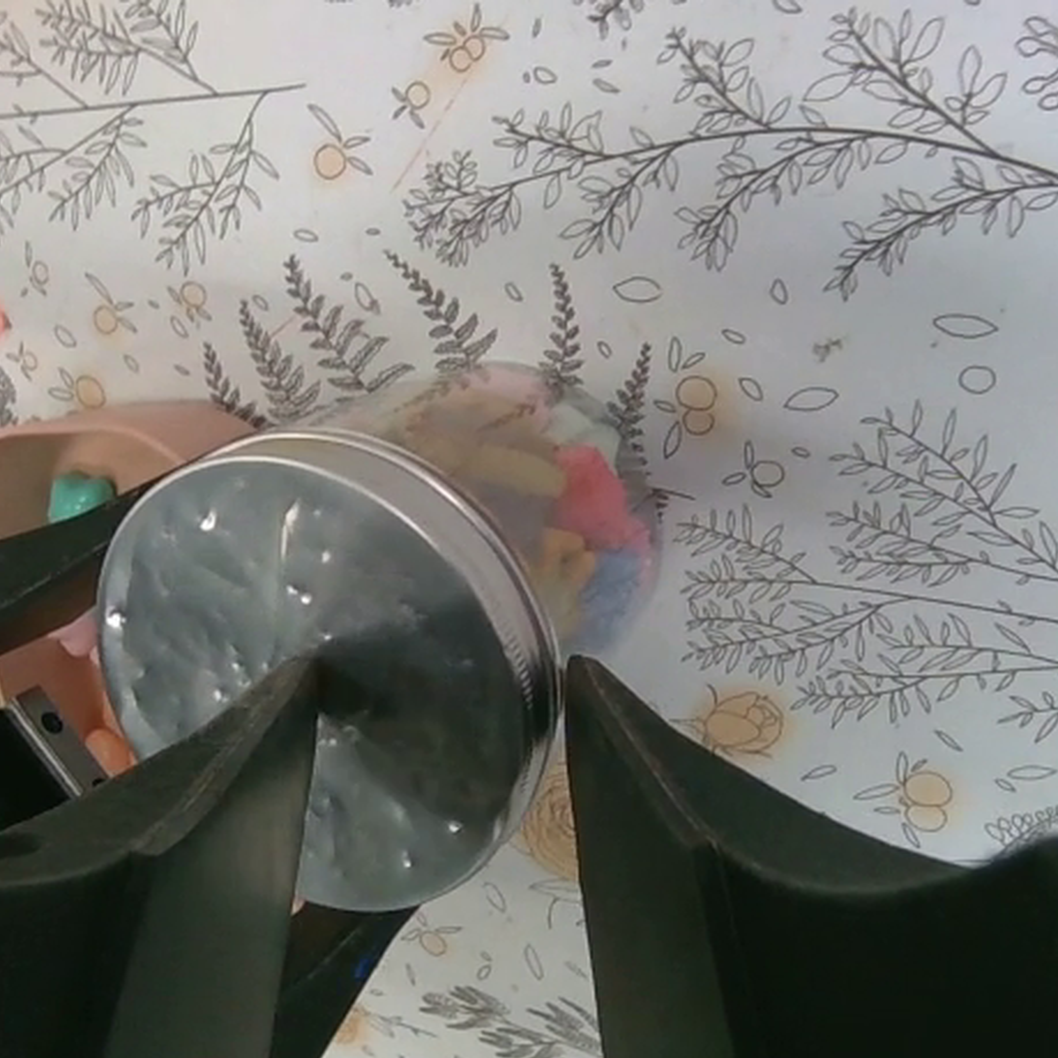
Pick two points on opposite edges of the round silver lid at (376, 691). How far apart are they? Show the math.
Physical span ≈ 8.0 cm
Opposite edges: (149, 494), (520, 816)
Span in pixels = √((520 - 149)² + (816 - 494)²) = 491 px
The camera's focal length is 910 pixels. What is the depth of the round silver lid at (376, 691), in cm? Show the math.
Distance = focal length × physical span / span in pixels = 910 × 8.0 / 491 = 14.8 cm
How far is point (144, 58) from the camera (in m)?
0.233
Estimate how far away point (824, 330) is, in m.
0.191
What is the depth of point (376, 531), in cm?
13.5
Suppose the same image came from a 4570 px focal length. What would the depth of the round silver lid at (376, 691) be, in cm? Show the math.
Distance = focal length × physical span / span in pixels = 4570 × 8.0 / 491 = 74.5 cm
